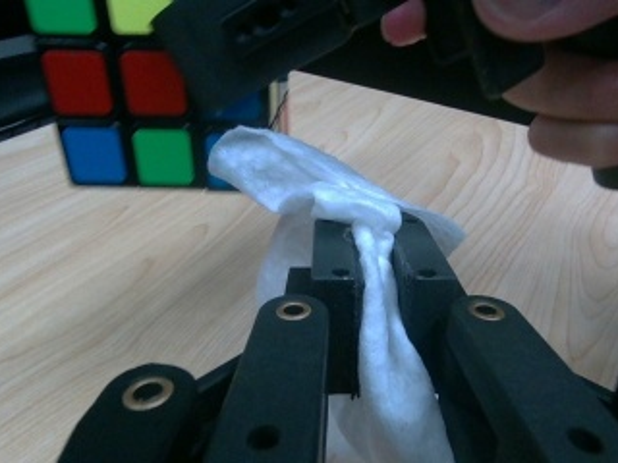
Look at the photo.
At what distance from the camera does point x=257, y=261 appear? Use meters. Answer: 0.253 m
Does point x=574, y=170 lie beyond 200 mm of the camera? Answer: yes
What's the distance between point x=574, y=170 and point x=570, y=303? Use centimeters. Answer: 15.0 cm
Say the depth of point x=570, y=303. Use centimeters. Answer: 21.5 cm
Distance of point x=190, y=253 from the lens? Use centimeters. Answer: 26.2 cm
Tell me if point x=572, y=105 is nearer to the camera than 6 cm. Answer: no
